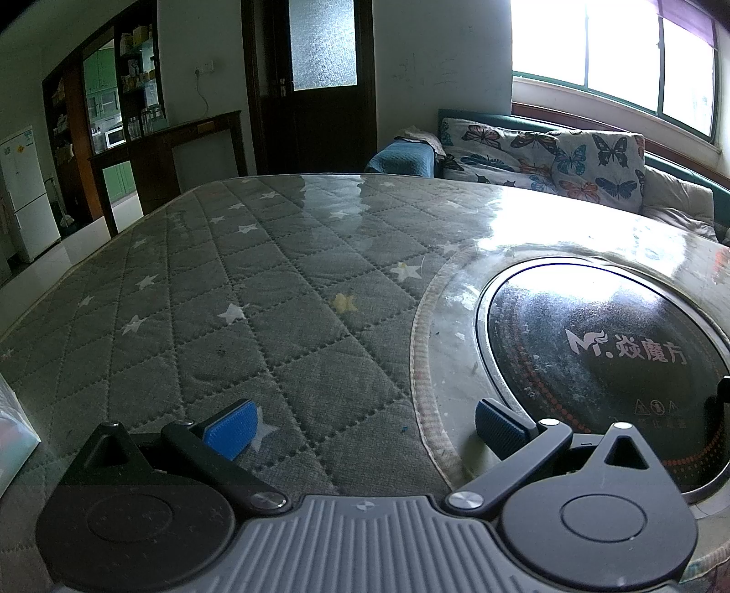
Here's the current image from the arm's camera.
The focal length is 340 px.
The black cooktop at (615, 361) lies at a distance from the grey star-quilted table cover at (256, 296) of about 0.8 feet.
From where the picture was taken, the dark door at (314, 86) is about 6.7 feet away.
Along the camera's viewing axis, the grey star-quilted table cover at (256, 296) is 0.8 feet out.
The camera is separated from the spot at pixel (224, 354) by 0.6 feet.
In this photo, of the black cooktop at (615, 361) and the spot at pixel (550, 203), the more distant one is the spot at pixel (550, 203).
